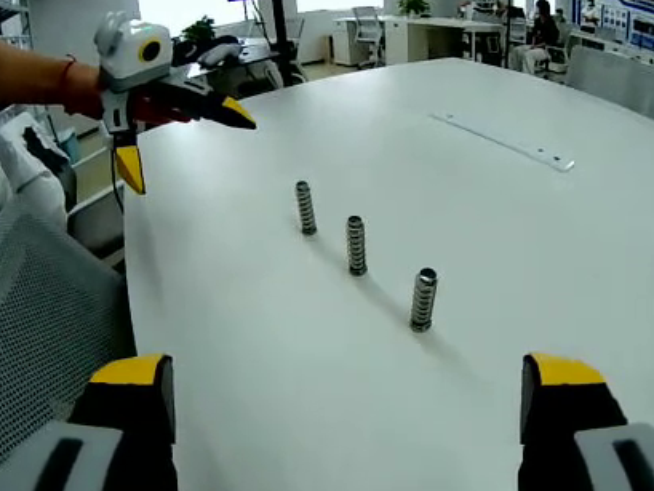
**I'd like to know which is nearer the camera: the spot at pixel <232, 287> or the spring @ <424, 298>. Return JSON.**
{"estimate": "spring @ <424, 298>"}

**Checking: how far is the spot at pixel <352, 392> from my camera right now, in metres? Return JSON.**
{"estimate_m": 0.218}

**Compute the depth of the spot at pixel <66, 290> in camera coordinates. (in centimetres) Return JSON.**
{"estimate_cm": 25.4}

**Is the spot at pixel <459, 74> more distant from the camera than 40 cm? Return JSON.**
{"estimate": true}

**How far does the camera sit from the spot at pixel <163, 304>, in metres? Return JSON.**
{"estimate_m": 0.295}

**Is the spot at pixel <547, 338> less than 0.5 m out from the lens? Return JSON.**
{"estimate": true}

